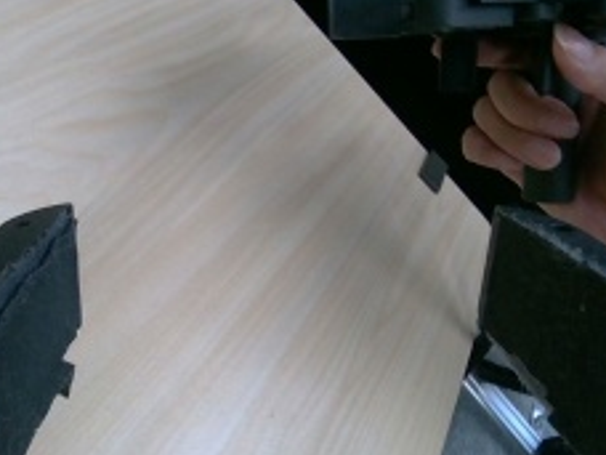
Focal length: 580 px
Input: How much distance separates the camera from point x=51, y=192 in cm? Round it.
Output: 24
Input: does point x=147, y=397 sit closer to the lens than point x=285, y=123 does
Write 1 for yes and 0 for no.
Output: 1
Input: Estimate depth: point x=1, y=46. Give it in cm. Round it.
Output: 25
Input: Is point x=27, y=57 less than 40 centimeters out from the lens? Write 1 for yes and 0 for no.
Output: 1
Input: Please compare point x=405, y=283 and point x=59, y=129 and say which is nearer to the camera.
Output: point x=59, y=129
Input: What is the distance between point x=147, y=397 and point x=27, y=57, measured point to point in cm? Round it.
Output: 17
